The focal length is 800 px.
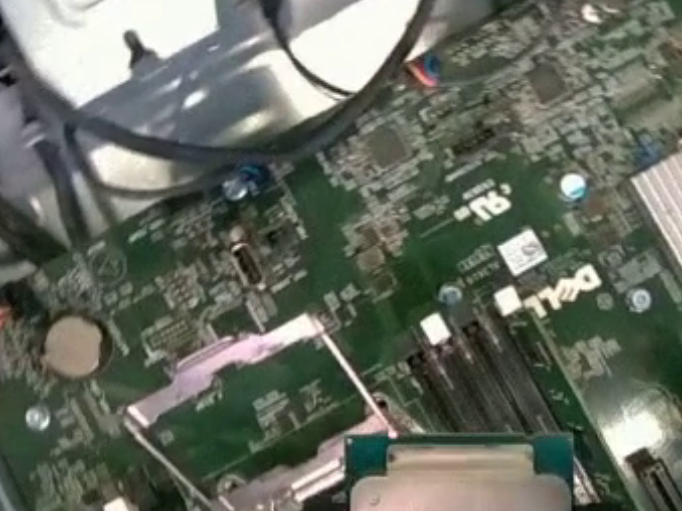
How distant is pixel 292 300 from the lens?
27.1 centimetres

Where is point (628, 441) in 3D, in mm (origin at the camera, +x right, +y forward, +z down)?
(95, 258, 61)

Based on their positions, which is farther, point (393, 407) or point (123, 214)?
point (123, 214)

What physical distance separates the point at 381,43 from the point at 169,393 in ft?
0.463

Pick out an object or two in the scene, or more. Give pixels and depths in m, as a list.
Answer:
- green motherboard (582, 133): 0.262 m

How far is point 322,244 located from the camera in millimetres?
270

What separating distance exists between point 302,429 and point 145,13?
0.467 ft

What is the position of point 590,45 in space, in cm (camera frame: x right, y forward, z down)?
(8.5, 26.2, -7.1)

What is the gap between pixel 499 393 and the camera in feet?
0.847

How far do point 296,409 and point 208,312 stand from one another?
0.044 m

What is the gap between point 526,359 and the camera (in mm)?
251

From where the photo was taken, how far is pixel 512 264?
0.263m

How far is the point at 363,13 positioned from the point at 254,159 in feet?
0.254

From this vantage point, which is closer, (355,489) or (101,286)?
(355,489)

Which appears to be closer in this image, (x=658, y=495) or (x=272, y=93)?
(x=658, y=495)

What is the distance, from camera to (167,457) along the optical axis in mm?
274

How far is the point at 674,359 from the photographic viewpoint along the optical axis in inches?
10.11

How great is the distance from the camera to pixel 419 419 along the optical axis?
0.265 metres
